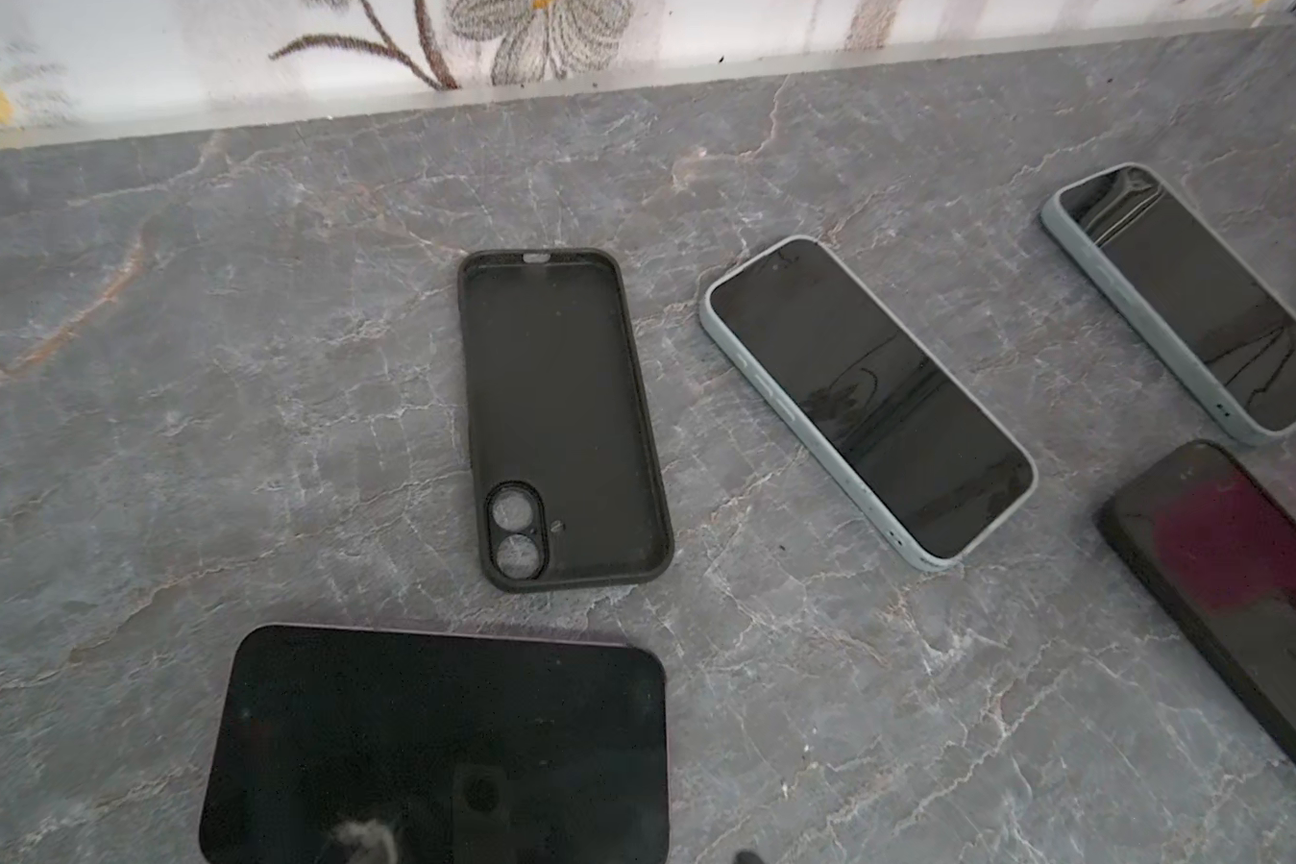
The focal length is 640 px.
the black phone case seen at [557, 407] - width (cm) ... 7.5
